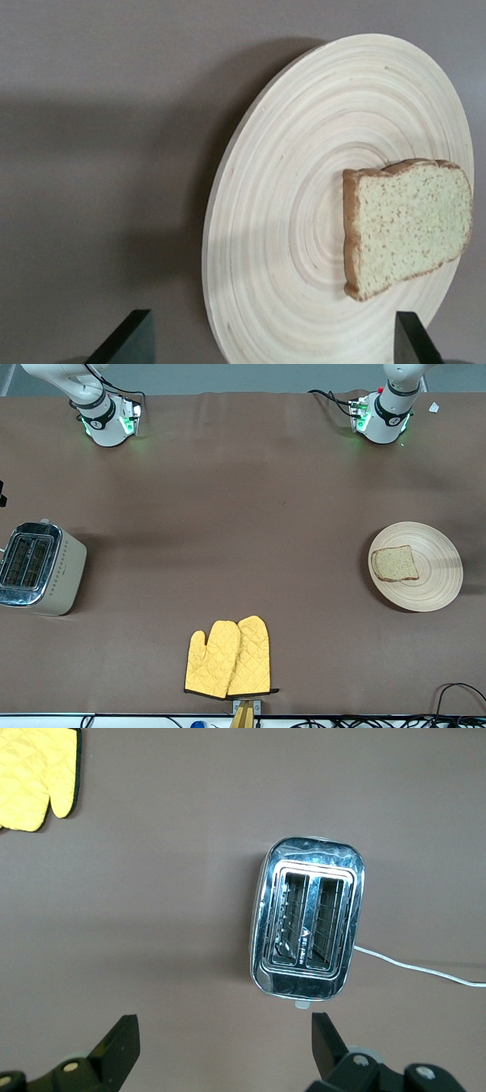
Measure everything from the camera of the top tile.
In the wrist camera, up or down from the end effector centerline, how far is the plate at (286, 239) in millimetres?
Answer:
4 up
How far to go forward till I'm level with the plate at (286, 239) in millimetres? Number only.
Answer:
155
